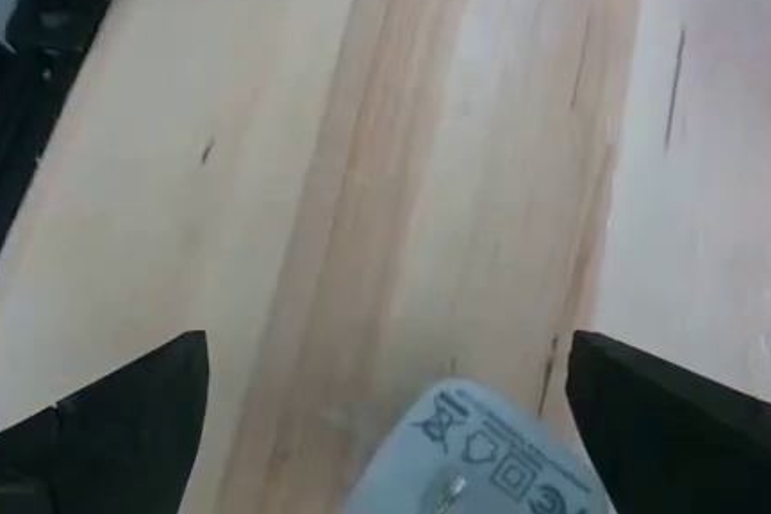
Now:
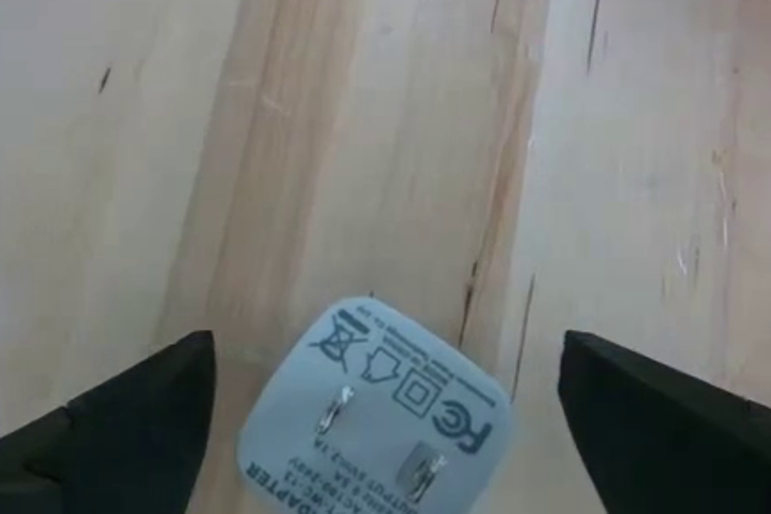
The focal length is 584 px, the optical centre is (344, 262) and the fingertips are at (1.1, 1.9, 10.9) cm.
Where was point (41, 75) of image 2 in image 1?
[150, 146]
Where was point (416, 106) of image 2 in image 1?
[498, 178]
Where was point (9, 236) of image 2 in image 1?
[117, 295]
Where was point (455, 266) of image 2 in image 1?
[535, 338]
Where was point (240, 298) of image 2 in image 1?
[326, 366]
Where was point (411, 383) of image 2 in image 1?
[508, 466]
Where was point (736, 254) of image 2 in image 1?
out of view
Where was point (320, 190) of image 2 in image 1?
[405, 259]
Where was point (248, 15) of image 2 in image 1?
[339, 91]
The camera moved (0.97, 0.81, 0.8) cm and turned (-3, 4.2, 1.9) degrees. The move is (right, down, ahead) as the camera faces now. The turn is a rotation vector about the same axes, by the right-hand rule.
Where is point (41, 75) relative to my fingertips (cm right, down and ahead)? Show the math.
In image 1: (150, 146)
Lens distortion: small
With the camera's turn undone = (150, 146) rotated by (3, -4.2, -1.9) degrees = (94, 118)
Shift in x = 94 - 41 = 53 px
Pixels from centre = 94 - 344 = -250 px
Depth = (focal length × move right - pixels from centre × move ahead) / shift = (584 × 0.97 - (-250) × 0.8) / 53 = (566.48 - (-200)) / 53 = 766.48 / 53 = 14.5 cm
Right of the camera = (x - centre x) × depth / focal length = (41 - 344) × 14.5 / 584 = -7.5 cm
Down from the camera = (y - centre y) × depth / focal length = (75 - 262) × 14.5 / 584 = -4.6 cm
From the fingertips = (right, down, depth) - fingertips = (-7.5, -4.6, 14.5) - (1.1, 1.9, 10.9) = (-8.6, -6.5, 3.6) cm
Between the fingers? no
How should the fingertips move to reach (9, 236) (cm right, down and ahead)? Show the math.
In image 1: (117, 295)
Lens distortion: small
With the camera's turn undone = (117, 295) rotated by (3, -4.2, -1.9) degrees = (67, 273)
Shift in x = 67 - 9 = 58 px
Pixels from centre = 67 - 344 = -277 px
Depth = (focal length × move right - pixels from centre × move ahead) / shift = (584 × 0.97 - (-277) × 0.8) / 58 = (566.48 - (-221.6)) / 58 = 788.08 / 58 = 13.6 cm
Right of the camera = (x - centre x) × depth / focal length = (9 - 344) × 13.6 / 584 = -7.8 cm
Down from the camera = (y - centre y) × depth / focal length = (236 - 262) × 13.6 / 584 = -0.6 cm
From the fingertips = (right, down, depth) - fingertips = (-7.8, -0.6, 13.6) - (1.1, 1.9, 10.9) = (-8.9, -2.5, 2.7) cm
Between the fingers? no
